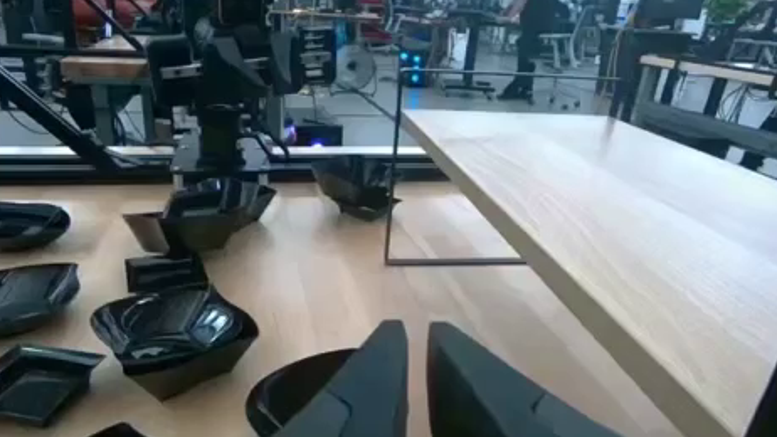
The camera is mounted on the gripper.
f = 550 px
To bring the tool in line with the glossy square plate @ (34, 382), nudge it left.
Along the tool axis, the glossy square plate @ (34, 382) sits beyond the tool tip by 0.178 meters.
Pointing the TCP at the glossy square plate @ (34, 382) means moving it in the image down.
